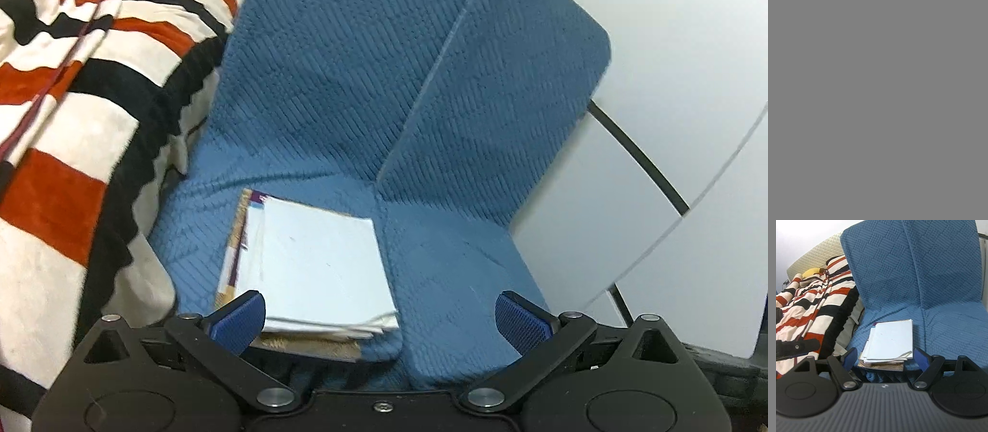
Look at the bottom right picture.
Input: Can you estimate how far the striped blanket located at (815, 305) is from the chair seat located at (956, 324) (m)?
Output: 0.817
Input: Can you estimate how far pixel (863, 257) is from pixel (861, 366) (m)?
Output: 0.532
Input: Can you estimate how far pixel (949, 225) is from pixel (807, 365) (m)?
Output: 0.627
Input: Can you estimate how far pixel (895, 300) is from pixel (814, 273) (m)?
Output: 1.327
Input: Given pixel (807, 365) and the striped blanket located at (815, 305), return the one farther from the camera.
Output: striped blanket located at (815, 305)
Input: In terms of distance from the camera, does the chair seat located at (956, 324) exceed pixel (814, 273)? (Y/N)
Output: N
